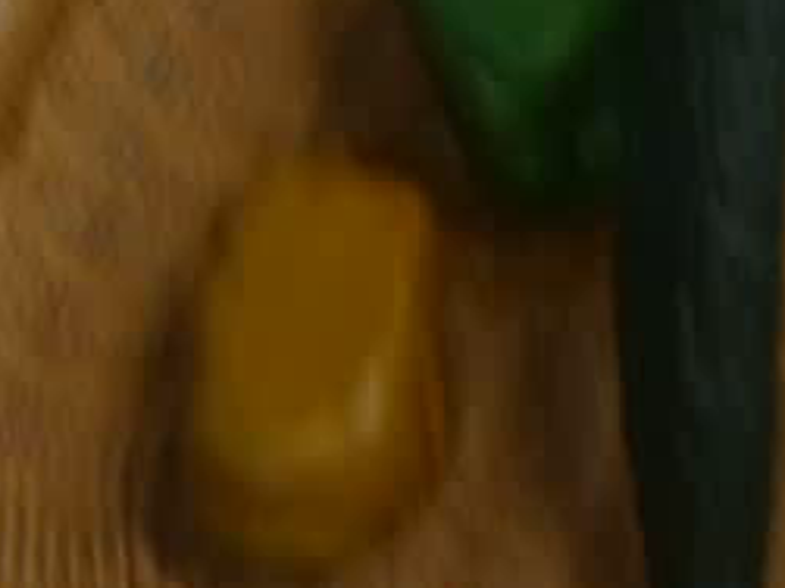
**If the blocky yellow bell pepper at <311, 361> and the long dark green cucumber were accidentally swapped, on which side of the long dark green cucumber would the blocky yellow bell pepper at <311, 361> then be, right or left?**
right

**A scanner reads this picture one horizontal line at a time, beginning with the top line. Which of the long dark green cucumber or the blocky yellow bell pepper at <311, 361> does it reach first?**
the long dark green cucumber

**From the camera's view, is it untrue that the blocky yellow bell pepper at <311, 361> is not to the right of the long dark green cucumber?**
no

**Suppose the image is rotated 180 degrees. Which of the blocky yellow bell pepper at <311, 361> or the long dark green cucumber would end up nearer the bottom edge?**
the long dark green cucumber

